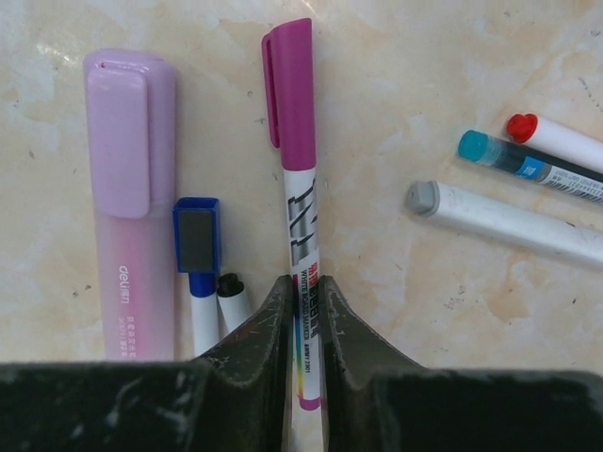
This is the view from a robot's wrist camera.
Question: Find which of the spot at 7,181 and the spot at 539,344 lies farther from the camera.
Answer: spot at 539,344

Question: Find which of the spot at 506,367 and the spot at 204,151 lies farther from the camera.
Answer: spot at 506,367

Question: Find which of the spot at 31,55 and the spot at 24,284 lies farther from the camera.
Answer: spot at 24,284

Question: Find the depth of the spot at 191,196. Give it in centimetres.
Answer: 13.7

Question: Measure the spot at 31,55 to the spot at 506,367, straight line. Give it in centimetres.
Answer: 20.8

